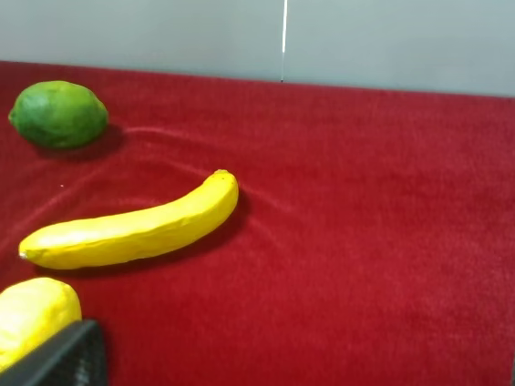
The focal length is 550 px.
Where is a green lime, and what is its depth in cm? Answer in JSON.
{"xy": [57, 114], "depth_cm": 51.8}
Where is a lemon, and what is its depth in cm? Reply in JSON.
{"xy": [30, 317], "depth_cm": 35.6}
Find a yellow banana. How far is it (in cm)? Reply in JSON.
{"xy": [136, 229], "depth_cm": 44.2}
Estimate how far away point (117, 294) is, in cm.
44.1
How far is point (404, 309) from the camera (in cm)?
44.5
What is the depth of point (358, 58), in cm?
66.7
